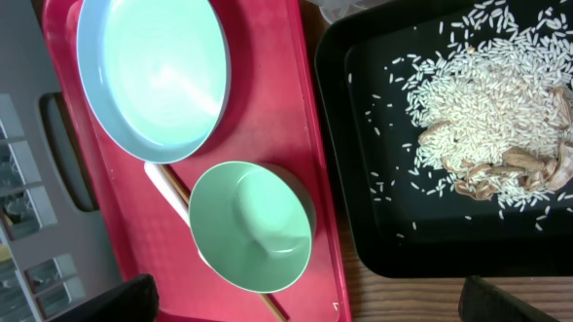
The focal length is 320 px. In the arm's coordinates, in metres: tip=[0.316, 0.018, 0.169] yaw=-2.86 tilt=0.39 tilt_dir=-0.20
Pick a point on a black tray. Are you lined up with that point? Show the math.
Black tray: at (484, 246)
Spot straight below the gripper: (384, 167)
Gap right in the picture ≈ 0.079 m
Gap up in the picture ≈ -0.054 m
Picture right, in the arm's axes = (cos(yaw), sin(yaw)) = (cos(-2.86), sin(-2.86)) = (-0.961, -0.278)
Picture up, in the arm's axes = (-sin(yaw), cos(yaw)) = (0.278, -0.961)
Move = gap right × picture right + gap up × picture up = 0.079 × (-0.961, -0.278) + (-0.054) × (0.278, -0.961) = (-0.091, 0.030) m
Goal = tip + move = (0.316, 0.018) + (-0.091, 0.030) = (0.225, 0.048) m
Distance to move = √((-0.091)² + 0.030²) = 0.096 m
Lined up (within 0.02 m)? 0.096 ≥ 0.02, so no
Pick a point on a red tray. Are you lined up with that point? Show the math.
Red tray: at (267, 132)
Spot straight below the gripper: (384, 167)
Gap right in the picture ≈ -0.107 m
Gap up in the picture ≈ 0.023 m
Picture right, in the arm's axes = (cos(yaw), sin(yaw)) = (cos(-2.86), sin(-2.86)) = (-0.961, -0.278)
Picture up, in the arm's axes = (-sin(yaw), cos(yaw)) = (0.278, -0.961)
Move = gap right × picture right + gap up × picture up = -0.107 × (-0.961, -0.278) + 0.023 × (0.278, -0.961) = (0.109, 0.008) m
Goal = tip + move = (0.316, 0.018) + (0.109, 0.008) = (0.425, 0.026) m
Distance to move = √(0.109² + 0.008²) = 0.109 m
Lined up (within 0.02 m)? 0.109 ≥ 0.02, so no
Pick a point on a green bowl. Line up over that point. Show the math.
Green bowl: at (251, 210)
Spot straight below the gripper: (384, 167)
Gap right in the picture ≈ -0.126 m
Gap up in the picture ≈ -0.055 m
Picture right, in the arm's axes = (cos(yaw), sin(yaw)) = (cos(-2.86), sin(-2.86)) = (-0.961, -0.278)
Picture up, in the arm's axes = (-sin(yaw), cos(yaw)) = (0.278, -0.961)
Move = gap right × picture right + gap up × picture up = -0.126 × (-0.961, -0.278) + (-0.055) × (0.278, -0.961) = (0.106, 0.088) m
Goal = tip + move = (0.316, 0.018) + (0.106, 0.088) = (0.422, 0.106) m
Distance to move = √(0.106² + 0.088²) = 0.138 m
Lined up before moving (within 0.02 m)? 0.138 ≥ 0.02, so no
